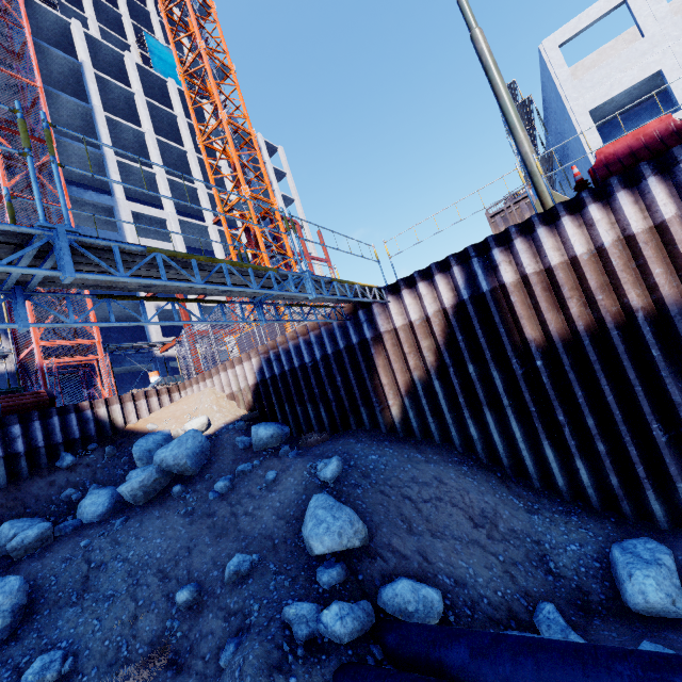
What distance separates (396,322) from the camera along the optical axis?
9.75 metres

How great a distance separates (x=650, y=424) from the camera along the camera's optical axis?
693cm

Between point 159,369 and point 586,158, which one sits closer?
point 586,158

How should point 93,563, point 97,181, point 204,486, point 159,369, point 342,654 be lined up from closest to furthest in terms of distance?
point 342,654 < point 93,563 < point 204,486 < point 159,369 < point 97,181

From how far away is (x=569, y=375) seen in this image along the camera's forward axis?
7.62m

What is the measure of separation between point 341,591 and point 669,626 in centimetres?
503

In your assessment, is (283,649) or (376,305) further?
(376,305)

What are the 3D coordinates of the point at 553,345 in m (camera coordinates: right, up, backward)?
(4.86, -0.11, -7.79)

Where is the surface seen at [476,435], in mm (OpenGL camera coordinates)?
(3493, -2424, -8766)

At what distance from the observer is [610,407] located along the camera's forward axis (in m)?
7.28

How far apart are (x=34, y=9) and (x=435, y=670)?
143 feet

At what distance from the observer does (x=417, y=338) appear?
31.2 ft

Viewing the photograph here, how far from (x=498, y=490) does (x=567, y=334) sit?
3.95 m

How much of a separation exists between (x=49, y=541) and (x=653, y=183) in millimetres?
15885

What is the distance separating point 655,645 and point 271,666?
5.32m

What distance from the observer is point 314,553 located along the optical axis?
616cm

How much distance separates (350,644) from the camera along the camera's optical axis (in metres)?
4.98

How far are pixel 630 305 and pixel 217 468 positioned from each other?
10997 mm

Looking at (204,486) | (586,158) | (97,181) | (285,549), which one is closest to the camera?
(285,549)

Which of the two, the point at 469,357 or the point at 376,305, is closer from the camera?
the point at 469,357

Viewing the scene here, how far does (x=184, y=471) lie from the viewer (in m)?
9.88

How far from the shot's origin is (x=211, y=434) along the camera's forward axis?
1206 centimetres

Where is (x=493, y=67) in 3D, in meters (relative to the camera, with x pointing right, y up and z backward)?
(4.12, 7.36, -9.19)
